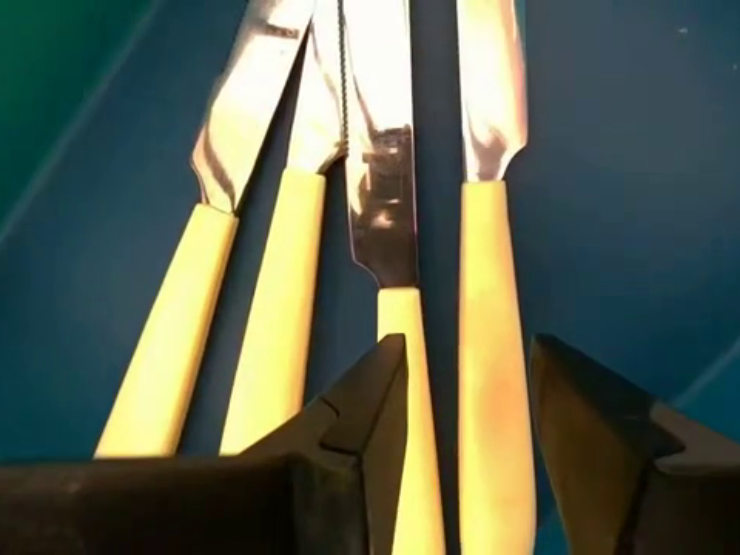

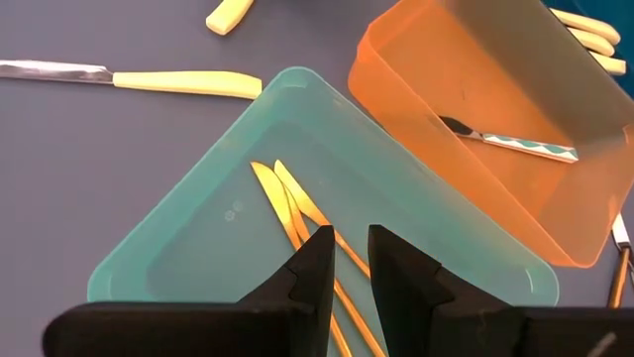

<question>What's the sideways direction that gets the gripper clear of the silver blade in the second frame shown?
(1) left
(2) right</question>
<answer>2</answer>
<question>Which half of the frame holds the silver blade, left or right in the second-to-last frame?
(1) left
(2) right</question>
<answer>2</answer>
